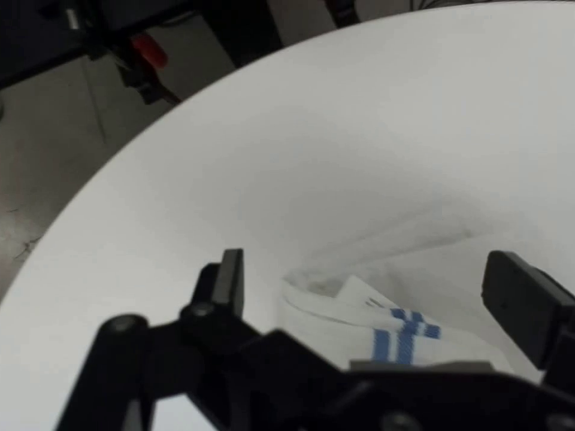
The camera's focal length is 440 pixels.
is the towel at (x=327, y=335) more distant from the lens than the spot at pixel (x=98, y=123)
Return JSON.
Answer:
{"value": false}
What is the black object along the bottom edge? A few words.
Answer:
The robot's gripper
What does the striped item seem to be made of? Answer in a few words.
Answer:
White fabric
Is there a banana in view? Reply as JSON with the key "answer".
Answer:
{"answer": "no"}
